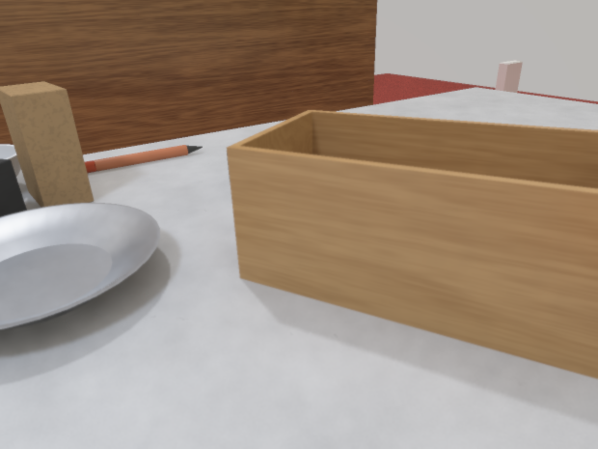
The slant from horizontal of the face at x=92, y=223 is 31 deg.
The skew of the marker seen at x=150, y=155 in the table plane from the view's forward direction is 61 deg.
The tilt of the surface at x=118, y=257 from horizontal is 27 deg.
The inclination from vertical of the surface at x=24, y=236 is 60 deg.
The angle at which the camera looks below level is 26 deg.
